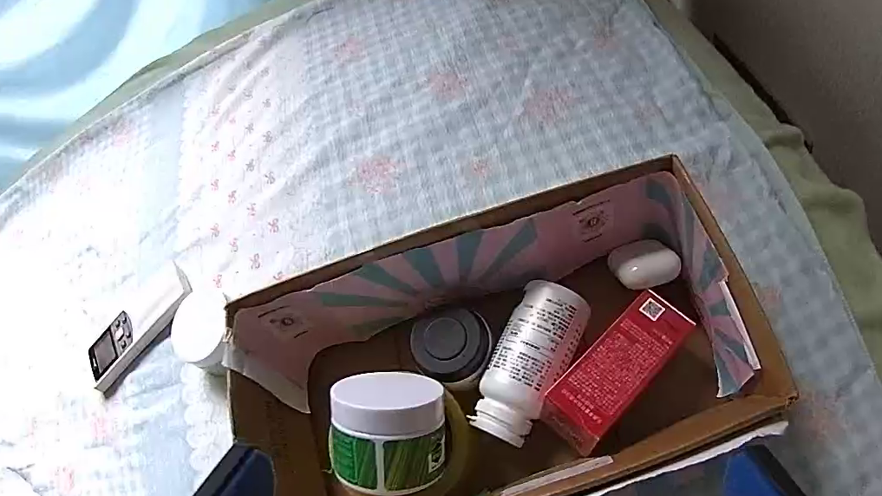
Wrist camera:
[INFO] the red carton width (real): 41 millimeters
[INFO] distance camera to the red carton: 310 millimeters
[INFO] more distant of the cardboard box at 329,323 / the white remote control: the white remote control
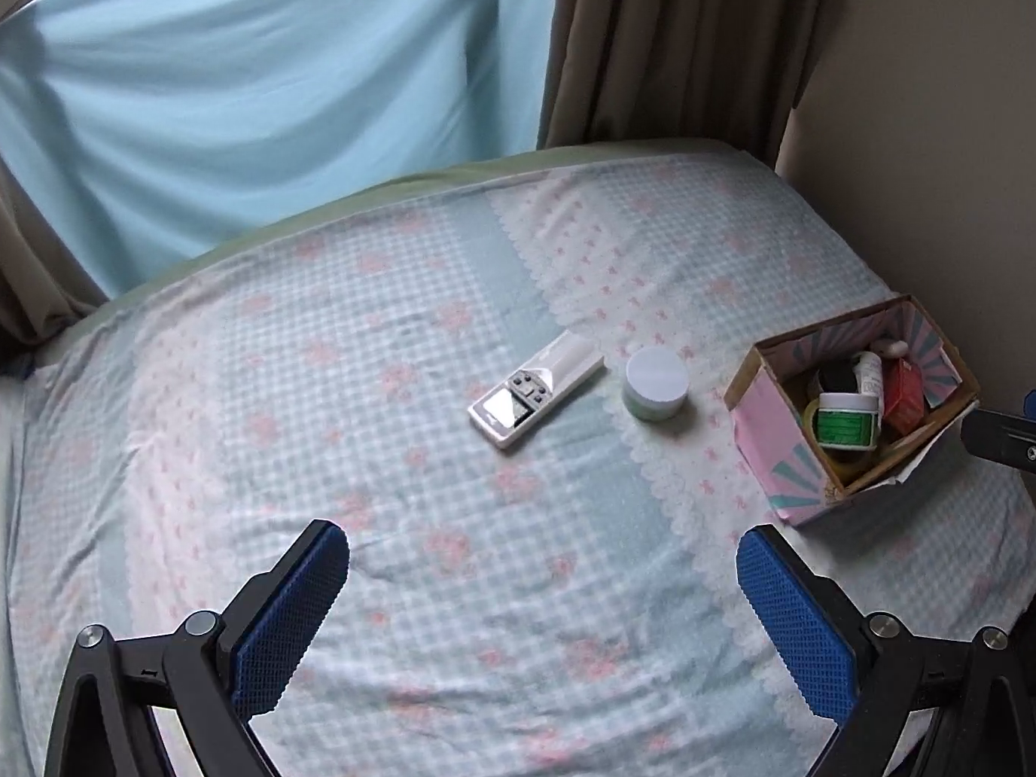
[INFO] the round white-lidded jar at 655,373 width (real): 69 millimeters
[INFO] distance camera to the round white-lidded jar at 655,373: 472 millimeters
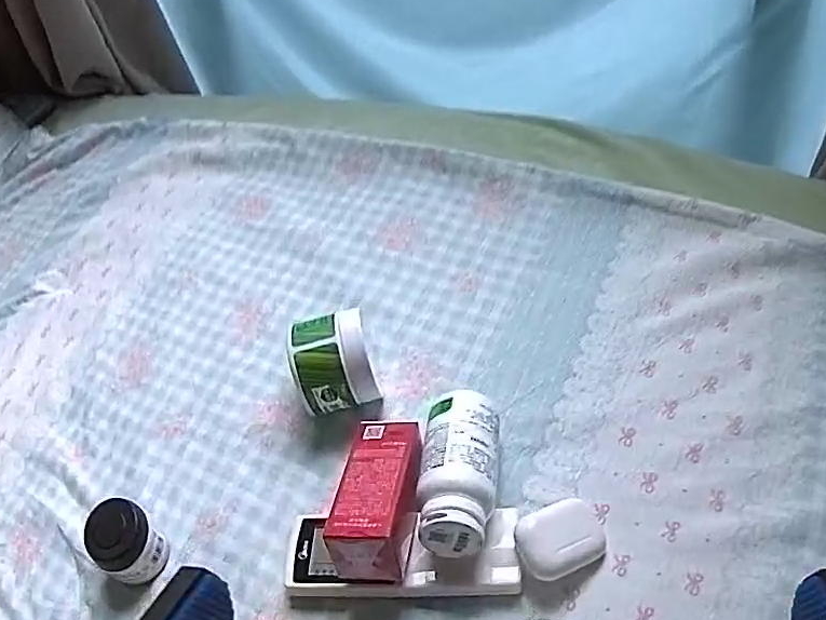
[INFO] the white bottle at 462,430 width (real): 46 millimeters
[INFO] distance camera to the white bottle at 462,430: 417 millimeters
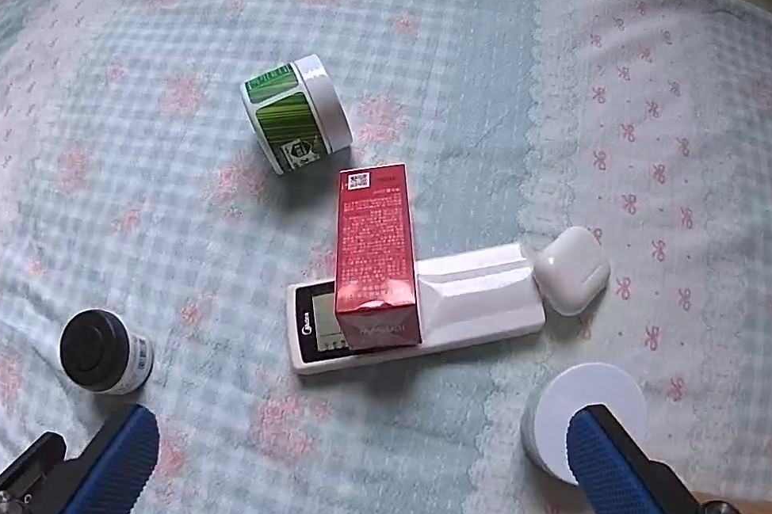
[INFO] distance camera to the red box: 242 millimeters
